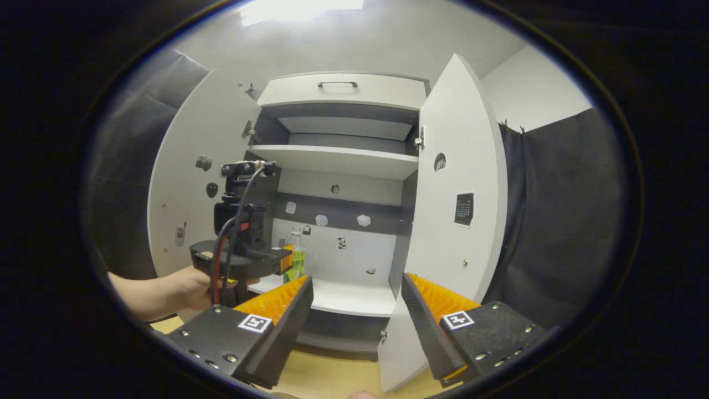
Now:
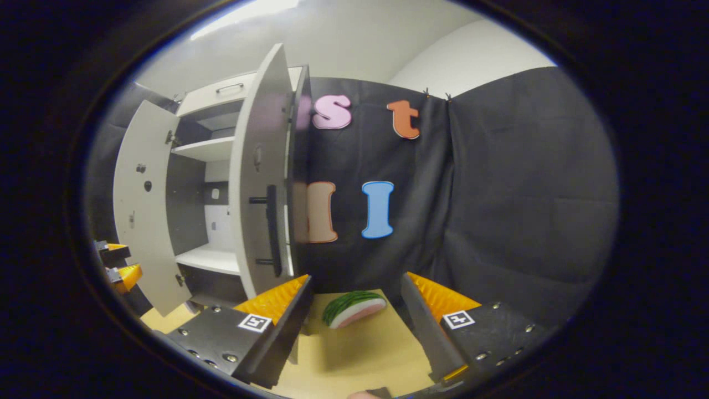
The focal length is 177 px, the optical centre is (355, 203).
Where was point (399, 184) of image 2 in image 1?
hidden
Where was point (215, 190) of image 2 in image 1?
[290, 204]
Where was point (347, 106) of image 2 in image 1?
hidden
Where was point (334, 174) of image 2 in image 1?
hidden
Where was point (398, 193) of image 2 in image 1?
hidden
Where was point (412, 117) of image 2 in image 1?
hidden
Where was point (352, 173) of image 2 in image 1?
hidden
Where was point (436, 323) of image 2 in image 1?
on the gripper
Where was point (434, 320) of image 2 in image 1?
on the gripper
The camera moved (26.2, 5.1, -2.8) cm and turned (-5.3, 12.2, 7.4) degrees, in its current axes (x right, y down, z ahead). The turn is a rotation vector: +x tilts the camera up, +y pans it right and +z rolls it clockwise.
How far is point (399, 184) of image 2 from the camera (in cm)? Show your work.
Match in image 1: hidden, so can't triangulate
Depth by eye ≈ 91.6 cm
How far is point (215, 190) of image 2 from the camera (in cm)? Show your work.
Match in image 1: (290, 204)
Lens distortion: too large to triangulate
Depth by eye ≈ 62.0 cm
